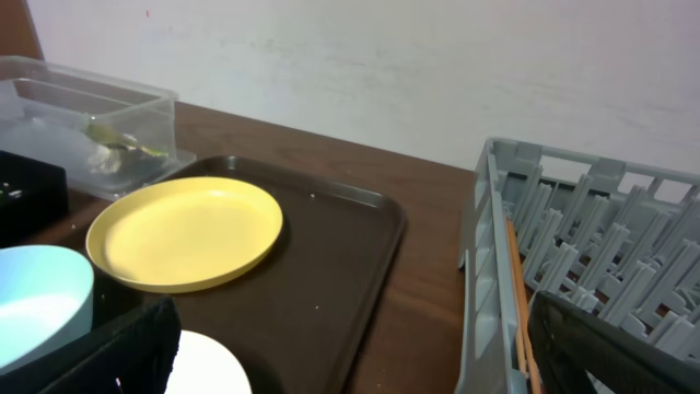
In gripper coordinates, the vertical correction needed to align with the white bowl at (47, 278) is 100 mm down.
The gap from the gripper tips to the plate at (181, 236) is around 329 mm.
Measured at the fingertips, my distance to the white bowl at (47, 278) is 292 mm.
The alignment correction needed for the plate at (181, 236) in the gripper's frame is 176 mm left and 124 mm down.
